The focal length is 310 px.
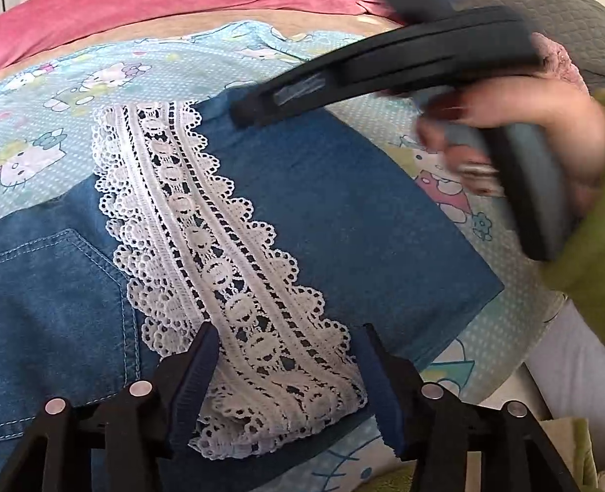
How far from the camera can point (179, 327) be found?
0.364 ft

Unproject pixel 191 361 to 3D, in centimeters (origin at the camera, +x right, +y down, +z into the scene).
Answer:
(-3.3, 3.5, 8.4)

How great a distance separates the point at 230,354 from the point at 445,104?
0.130 m

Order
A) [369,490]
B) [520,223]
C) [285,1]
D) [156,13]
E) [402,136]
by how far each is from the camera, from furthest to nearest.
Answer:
[285,1], [156,13], [402,136], [520,223], [369,490]

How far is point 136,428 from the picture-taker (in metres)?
0.053

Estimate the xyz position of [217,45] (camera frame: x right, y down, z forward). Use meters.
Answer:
(-0.116, -0.287, 0.354)

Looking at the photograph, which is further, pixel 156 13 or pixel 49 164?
pixel 156 13

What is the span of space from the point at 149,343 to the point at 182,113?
142 mm

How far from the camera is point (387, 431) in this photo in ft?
0.230

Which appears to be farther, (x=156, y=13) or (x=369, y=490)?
(x=156, y=13)

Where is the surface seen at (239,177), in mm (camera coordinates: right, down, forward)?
(-35, -39, 167)

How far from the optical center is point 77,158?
0.180 m

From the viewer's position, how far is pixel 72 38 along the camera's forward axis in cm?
38.3

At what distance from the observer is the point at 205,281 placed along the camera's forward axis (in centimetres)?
12.4

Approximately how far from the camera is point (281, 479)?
0.099 metres

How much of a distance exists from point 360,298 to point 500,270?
11.9 cm

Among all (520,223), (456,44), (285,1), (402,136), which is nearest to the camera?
(456,44)

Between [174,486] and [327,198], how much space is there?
0.157 meters

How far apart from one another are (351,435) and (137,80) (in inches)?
14.32

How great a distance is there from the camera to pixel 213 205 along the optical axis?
14.9cm

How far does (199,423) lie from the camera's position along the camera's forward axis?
8.5cm
